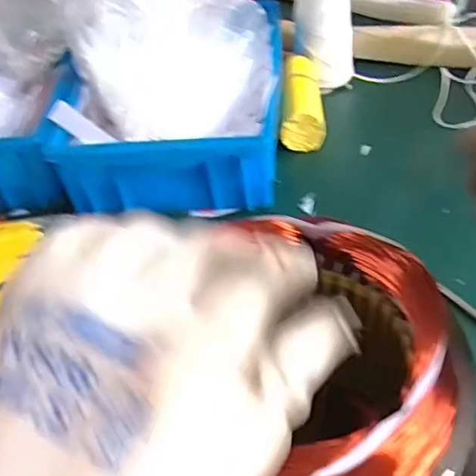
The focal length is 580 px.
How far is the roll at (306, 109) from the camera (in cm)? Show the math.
Edge pixels: (308, 58), (300, 152)
Actual size ≈ 10.1 cm
Size in the image = √((308 - 300)² + (152 - 58)²) = 94 px
Distance from the camera = focal length × actual size / size in the image = 580 × 10.1 / 94 = 62.3 cm
